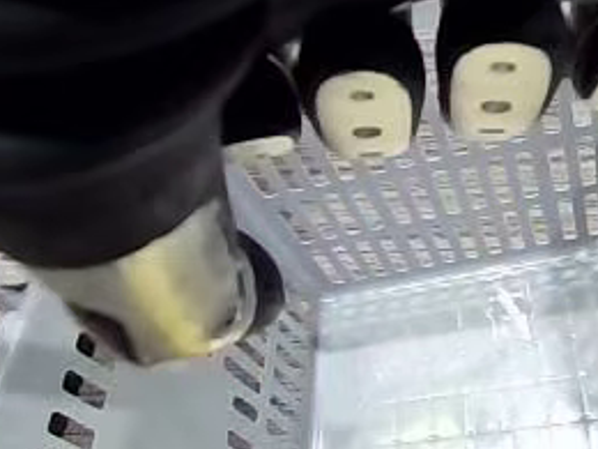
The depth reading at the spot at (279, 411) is 13.7 in.
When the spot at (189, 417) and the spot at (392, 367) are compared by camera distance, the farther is the spot at (392, 367).
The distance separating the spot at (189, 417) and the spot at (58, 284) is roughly 8.5 in.
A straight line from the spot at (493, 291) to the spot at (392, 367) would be 2.7 in long.
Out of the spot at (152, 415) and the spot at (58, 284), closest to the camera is the spot at (58, 284).
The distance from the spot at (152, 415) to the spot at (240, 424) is 2.4 in.
